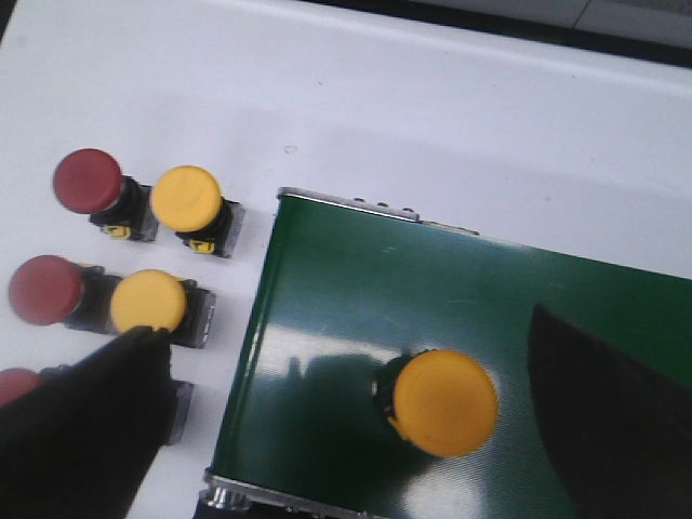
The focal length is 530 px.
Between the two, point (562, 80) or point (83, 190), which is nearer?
point (83, 190)

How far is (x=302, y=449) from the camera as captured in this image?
26.2cm

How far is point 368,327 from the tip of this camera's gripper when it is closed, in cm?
16.2

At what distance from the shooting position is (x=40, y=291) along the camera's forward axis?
0.928ft

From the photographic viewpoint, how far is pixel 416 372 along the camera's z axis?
7.55 inches

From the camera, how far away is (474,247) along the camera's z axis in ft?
0.93

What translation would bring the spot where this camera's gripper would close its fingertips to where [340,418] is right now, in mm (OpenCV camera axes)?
(-3, 57, 150)

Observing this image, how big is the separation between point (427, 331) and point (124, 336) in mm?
194

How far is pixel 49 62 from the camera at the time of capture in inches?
15.58

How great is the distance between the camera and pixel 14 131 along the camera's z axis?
383mm

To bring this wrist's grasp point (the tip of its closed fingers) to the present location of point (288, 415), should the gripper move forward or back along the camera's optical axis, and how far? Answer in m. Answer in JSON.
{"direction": "forward", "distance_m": 0.150}

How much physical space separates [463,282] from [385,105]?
0.16 m

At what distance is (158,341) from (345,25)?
34.3 centimetres

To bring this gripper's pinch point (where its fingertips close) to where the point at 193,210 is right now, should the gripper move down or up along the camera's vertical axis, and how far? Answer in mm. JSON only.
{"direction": "up", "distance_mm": 48}

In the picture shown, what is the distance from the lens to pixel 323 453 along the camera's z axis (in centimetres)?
26.2

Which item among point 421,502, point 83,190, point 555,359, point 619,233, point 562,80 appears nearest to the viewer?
point 555,359

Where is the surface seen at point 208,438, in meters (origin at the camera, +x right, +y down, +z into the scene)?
(-0.086, 0.124, 0.331)

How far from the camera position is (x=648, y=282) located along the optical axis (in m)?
0.28

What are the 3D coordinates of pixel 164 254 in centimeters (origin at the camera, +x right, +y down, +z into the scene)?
(-12.3, 1.2, 36.1)

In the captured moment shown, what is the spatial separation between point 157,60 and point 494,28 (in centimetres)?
24.9

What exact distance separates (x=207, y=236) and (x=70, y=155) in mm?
85

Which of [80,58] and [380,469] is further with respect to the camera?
[80,58]

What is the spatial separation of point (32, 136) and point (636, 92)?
428 mm

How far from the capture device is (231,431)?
0.870ft

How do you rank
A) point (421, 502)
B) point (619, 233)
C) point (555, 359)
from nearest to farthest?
1. point (555, 359)
2. point (421, 502)
3. point (619, 233)

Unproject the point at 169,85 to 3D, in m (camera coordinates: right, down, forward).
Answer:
(-0.129, -0.110, 0.389)
